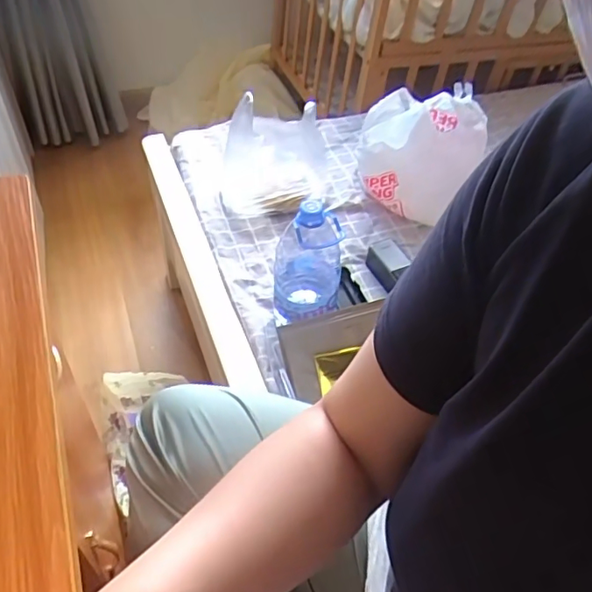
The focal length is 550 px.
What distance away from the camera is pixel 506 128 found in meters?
1.315

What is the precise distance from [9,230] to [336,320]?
43.8 cm

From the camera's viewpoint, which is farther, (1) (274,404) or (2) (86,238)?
(2) (86,238)

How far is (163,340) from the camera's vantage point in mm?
1448

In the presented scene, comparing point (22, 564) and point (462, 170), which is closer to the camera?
point (22, 564)

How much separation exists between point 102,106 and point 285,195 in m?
1.209

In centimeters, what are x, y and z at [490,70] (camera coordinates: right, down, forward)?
(49.7, -57.5, 140.8)

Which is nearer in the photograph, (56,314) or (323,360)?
(323,360)

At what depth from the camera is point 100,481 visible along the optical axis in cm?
92.5

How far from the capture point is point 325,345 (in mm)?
777

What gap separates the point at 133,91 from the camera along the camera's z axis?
1.945 metres

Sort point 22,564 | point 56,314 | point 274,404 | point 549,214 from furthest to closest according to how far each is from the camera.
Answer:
point 56,314 → point 274,404 → point 22,564 → point 549,214

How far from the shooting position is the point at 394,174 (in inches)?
41.17

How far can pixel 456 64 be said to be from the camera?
136.1 cm

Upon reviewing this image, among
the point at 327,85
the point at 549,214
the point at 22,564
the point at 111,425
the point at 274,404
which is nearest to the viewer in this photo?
the point at 549,214

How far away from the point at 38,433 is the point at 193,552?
159 mm

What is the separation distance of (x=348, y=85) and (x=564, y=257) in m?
1.283

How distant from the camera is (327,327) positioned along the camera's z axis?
2.582 feet

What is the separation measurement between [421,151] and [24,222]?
0.742m

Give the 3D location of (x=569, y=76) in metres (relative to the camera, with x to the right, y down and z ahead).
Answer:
(0.735, -0.589, 1.483)

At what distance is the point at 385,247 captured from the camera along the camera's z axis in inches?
38.92

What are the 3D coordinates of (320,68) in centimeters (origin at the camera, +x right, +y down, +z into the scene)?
(6.9, -63.0, 153.2)

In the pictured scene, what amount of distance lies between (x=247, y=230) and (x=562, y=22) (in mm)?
995
